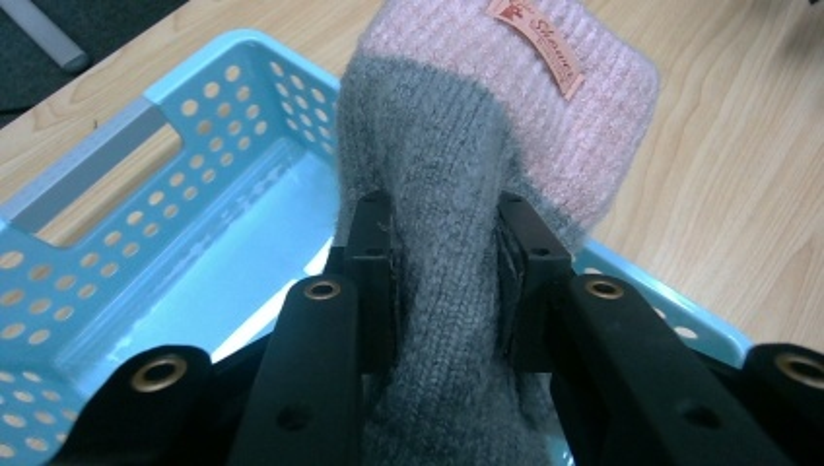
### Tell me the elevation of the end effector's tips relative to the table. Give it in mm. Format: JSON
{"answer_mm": 154}

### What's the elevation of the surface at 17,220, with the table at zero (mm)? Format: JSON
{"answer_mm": 78}

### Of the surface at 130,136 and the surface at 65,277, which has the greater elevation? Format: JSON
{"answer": "surface at 130,136"}

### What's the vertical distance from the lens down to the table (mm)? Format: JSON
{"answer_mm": 252}

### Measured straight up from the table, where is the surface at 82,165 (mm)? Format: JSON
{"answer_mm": 79}

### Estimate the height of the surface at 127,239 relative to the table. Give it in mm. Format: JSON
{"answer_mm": 30}

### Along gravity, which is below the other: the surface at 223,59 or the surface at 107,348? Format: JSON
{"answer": "surface at 107,348"}

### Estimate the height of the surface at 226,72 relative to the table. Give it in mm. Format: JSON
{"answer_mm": 74}

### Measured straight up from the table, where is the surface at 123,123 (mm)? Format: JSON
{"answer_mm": 83}

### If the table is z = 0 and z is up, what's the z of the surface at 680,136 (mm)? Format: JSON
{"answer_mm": 0}

